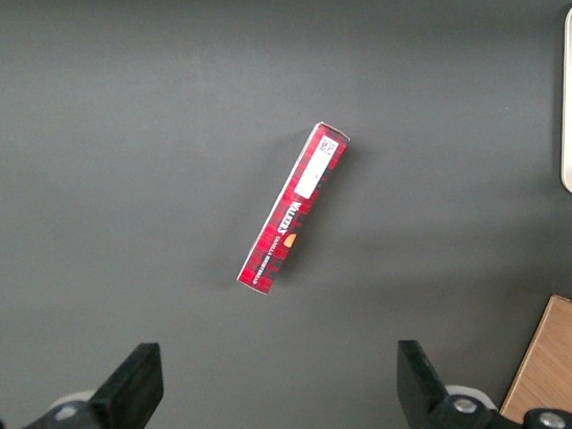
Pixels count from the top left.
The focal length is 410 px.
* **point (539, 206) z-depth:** 55.4 cm
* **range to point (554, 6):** 51.3 cm
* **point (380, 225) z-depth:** 56.5 cm
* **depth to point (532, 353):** 57.1 cm
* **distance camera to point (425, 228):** 56.3 cm
